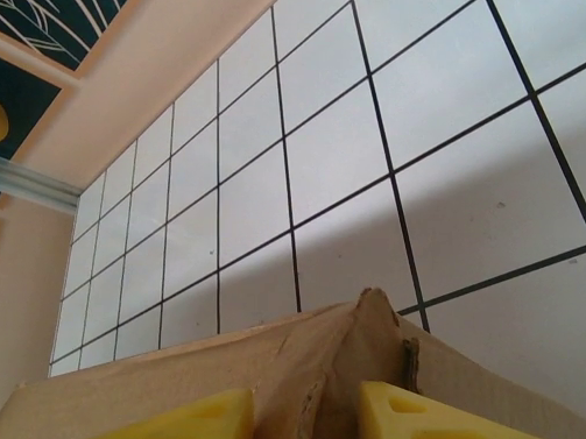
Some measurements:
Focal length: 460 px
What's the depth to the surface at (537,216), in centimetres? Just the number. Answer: 24.6
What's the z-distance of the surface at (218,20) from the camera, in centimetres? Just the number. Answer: 59.5
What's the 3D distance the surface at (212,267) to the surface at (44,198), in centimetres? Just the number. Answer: 54.3
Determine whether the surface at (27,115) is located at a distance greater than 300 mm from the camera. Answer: yes
